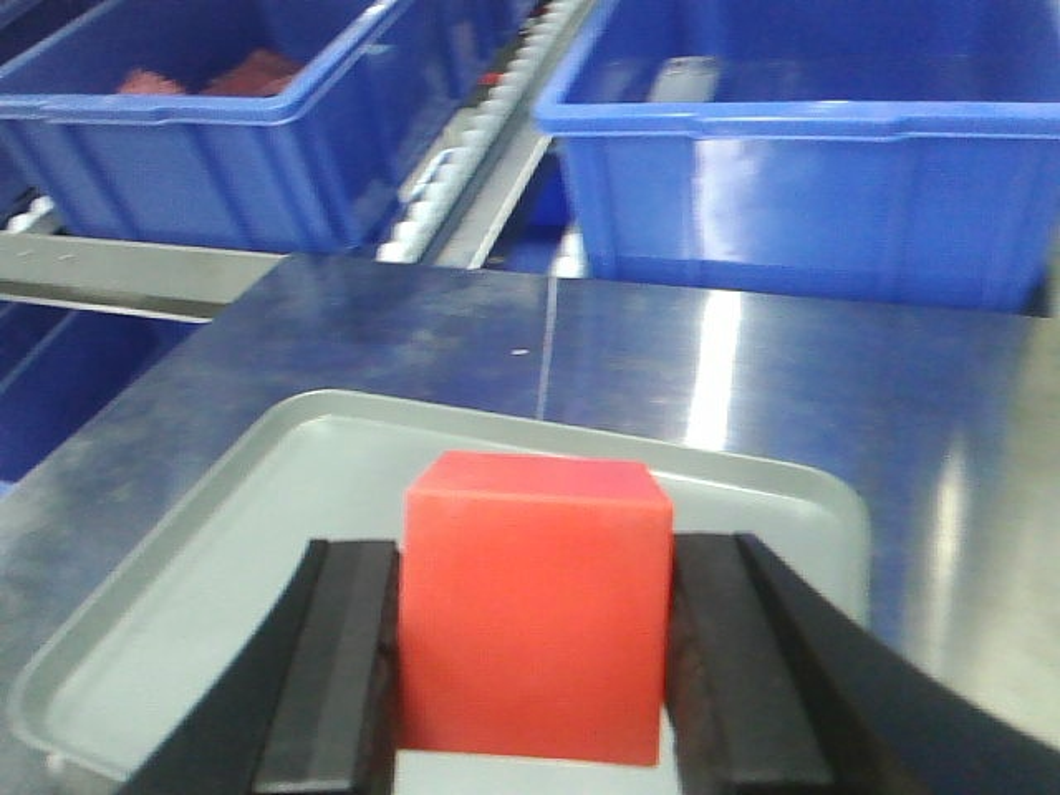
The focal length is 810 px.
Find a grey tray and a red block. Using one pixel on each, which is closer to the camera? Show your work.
Grey tray: at (199, 615), depth ≈ 40.1 cm
Red block: at (535, 621), depth ≈ 10.6 cm
Compare the depths: 10.6 < 40.1
Answer: red block
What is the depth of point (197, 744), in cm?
7.5
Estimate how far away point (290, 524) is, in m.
0.45
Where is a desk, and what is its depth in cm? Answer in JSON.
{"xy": [830, 399], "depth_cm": 47.4}
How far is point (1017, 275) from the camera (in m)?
0.53
